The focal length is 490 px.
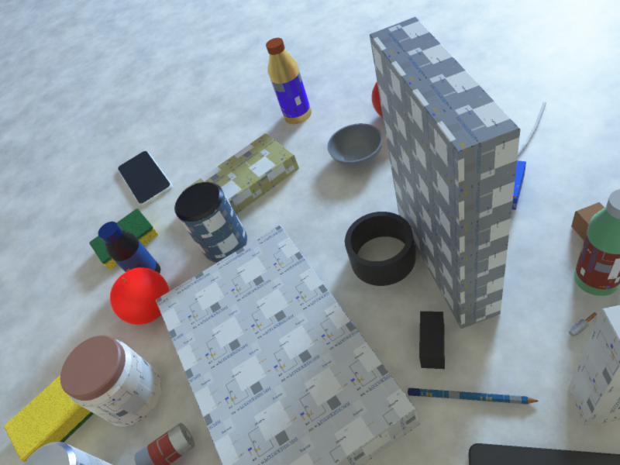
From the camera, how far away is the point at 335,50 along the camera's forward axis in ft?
3.438

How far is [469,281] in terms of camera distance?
526 millimetres

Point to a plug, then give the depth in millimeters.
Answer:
(580, 325), 561 millimeters

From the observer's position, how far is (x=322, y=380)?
549 mm

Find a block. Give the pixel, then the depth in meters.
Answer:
(432, 340), 0.570 meters

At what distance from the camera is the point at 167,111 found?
1.064 m

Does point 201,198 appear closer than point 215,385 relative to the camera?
No

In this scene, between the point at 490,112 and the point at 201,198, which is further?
the point at 201,198

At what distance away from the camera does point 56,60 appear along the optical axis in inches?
53.37

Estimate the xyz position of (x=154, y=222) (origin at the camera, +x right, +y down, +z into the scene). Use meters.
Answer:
(-0.270, -0.018, 0.858)

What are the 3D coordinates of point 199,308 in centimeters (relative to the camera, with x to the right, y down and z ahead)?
(-14.6, 10.0, 65.2)

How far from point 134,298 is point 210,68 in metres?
0.652

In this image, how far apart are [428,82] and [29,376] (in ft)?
2.229

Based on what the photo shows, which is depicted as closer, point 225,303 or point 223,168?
point 225,303

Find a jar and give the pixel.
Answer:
[111,380]

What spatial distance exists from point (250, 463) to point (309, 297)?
20.0 centimetres

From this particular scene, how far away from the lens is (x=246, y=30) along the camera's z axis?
47.10 inches

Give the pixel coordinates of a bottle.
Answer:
(287, 83)

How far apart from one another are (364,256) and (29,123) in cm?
92.9

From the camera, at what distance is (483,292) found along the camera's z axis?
551 millimetres

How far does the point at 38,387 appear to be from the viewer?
2.311 feet
